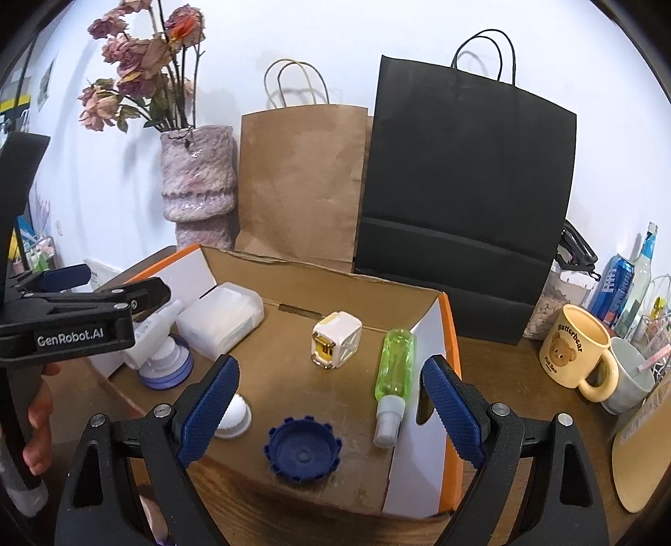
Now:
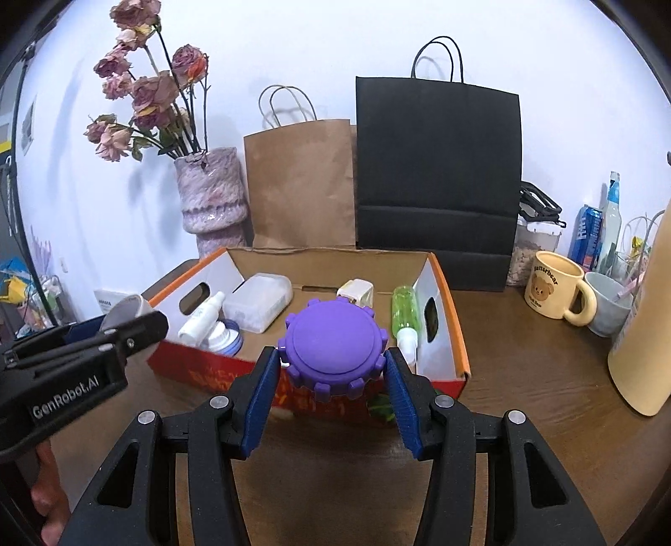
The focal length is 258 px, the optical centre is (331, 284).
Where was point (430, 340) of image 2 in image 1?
[420, 423]
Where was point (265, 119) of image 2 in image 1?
[269, 99]
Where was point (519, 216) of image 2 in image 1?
[554, 262]
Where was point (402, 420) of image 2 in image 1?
on the gripper
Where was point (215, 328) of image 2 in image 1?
[164, 346]
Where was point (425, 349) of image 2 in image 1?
[412, 431]
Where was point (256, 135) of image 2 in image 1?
[254, 115]
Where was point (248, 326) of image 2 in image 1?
[201, 349]
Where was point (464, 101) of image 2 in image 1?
[512, 109]
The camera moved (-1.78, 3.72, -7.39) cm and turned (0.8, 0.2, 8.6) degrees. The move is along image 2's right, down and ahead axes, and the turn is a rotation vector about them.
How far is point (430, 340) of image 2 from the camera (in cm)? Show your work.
Same point in image 1: (420, 423)
Lens distortion: too large to triangulate
Depth by eye ≈ 23.4 cm
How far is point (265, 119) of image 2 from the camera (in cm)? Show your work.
Same point in image 1: (269, 99)
Lens distortion: too large to triangulate
Depth by eye ≈ 41.1 cm
